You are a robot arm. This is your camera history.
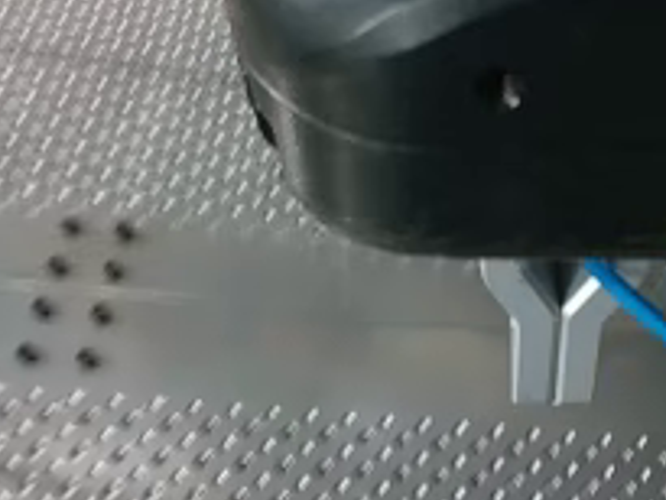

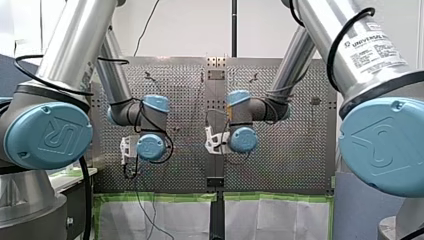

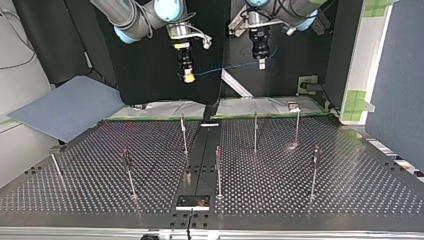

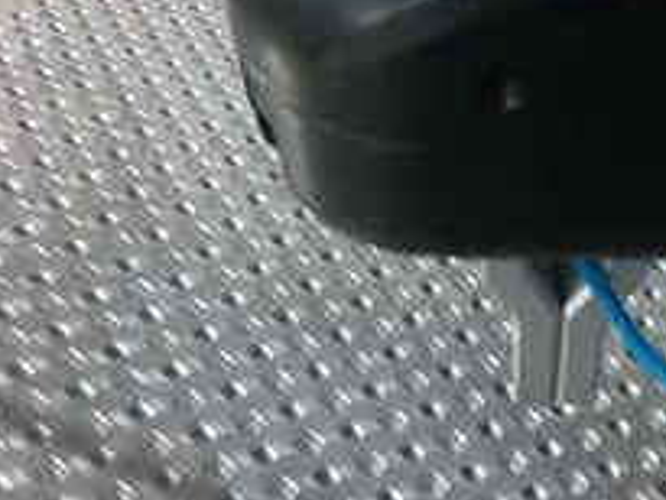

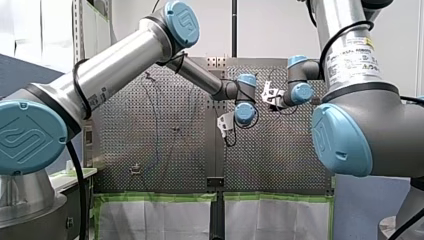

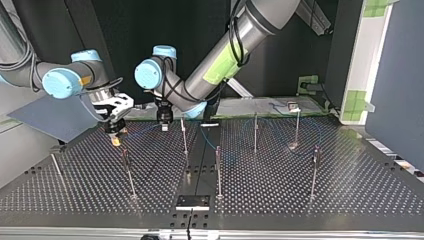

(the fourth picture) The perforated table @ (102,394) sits thirty-one centimetres from the camera.
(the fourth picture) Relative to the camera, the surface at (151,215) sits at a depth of thirty-nine centimetres.
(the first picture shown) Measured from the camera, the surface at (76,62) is seventy centimetres away.
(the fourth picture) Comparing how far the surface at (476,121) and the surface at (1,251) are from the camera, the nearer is the surface at (476,121).
